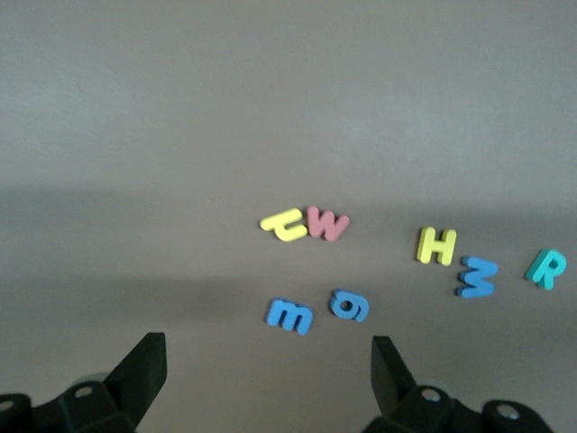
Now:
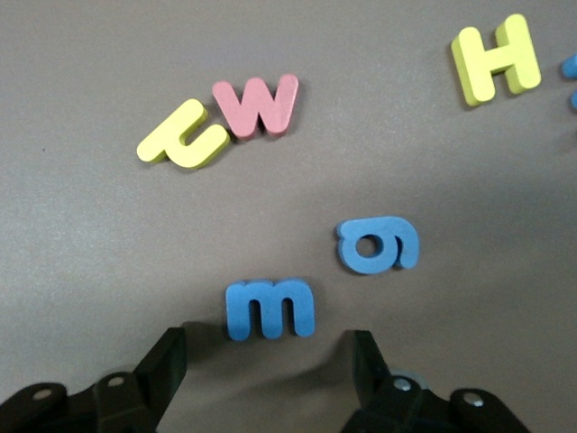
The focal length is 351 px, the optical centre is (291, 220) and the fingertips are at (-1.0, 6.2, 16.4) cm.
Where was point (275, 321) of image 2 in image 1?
[291, 323]
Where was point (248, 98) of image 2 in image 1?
[323, 219]
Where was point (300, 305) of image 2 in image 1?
[304, 320]
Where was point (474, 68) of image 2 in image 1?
[426, 246]
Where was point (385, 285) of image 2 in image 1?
[345, 325]
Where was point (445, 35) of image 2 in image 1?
[421, 224]
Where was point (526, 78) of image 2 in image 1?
[445, 260]
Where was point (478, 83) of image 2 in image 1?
[424, 253]
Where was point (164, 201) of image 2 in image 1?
[263, 249]
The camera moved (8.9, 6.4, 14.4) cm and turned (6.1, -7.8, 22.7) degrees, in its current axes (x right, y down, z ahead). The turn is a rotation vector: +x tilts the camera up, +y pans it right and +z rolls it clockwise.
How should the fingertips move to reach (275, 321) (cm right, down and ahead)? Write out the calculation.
Match in image 1: (291, 323)
Lens distortion: small
Corrected for the turn = (291, 323) rotated by (-6.1, 7.8, -22.7) degrees = (389, 348)
Shift in x = 389 - 275 = 114 px
Pixels from centre = 389 - 291 = 98 px
Depth = (focal length * move right - pixels from centre * move ahead) / shift = (351 * 8.9 - 98 * 14.4) / 114 = (3123.9 - 1411.2) / 114 = 1712.7 / 114 = 15.0 cm
Right of the camera = (x - centre x) * depth / focal length = (275 - 291) * 15.0 / 351 = -0.7 cm
Down from the camera = (y - centre y) * depth / focal length = (321 - 220) * 15.0 / 351 = 4.3 cm
From the fingertips = (right, down, depth) - fingertips = (-0.7, 4.3, 15.0) - (-1.0, 6.2, 16.4) = (0.3, -1.9, -1.4) cm
Between the fingers? no
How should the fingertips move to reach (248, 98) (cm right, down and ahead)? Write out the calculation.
Match in image 1: (323, 219)
Lens distortion: small
Corrected for the turn = (323, 219) rotated by (-6.1, 7.8, -22.7) degrees = (376, 234)
Shift in y = 234 - 98 = 136 px
Pixels from centre = 234 - 220 = 14 px
Depth = (focal length * move down - pixels from centre * move ahead) / shift = (351 * 6.4 - 14 * 14.4) / 136 = (2246.4 - 201.6) / 136 = 2044.8 / 136 = 15.0 cm
Right of the camera = (x - centre x) * depth / focal length = (248 - 291) * 15.0 / 351 = -1.8 cm
Down from the camera = (y - centre y) * depth / focal length = (98 - 220) * 15.0 / 351 = -5.2 cm
From the fingertips = (right, down, depth) - fingertips = (-1.8, -5.2, 15.0) - (-1.0, 6.2, 16.4) = (-0.8, -11.4, -1.4) cm
Between the fingers? no
